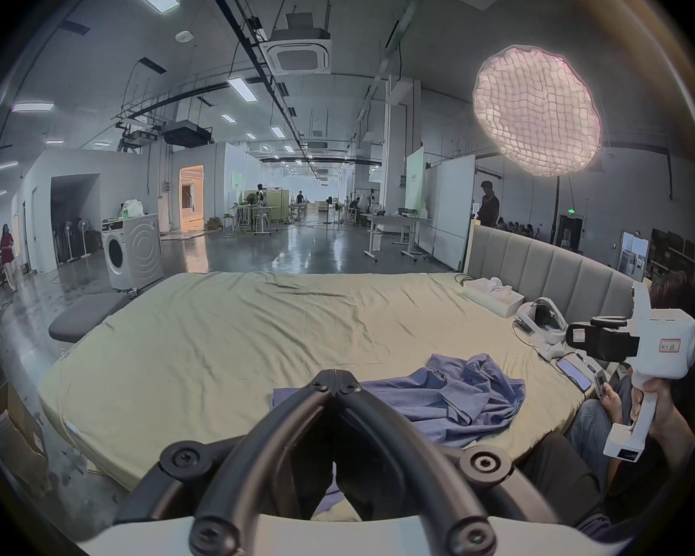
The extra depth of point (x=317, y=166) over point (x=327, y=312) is 6.00 metres.
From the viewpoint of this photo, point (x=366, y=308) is 0.87 metres away.
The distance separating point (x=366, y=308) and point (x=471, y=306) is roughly 0.51 metres.
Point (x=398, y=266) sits 3.24 metres from the camera.
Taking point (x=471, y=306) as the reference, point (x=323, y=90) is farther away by 4.24 metres.
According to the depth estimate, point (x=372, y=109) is 5.72 metres from the camera.
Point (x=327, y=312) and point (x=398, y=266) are 2.59 metres apart.
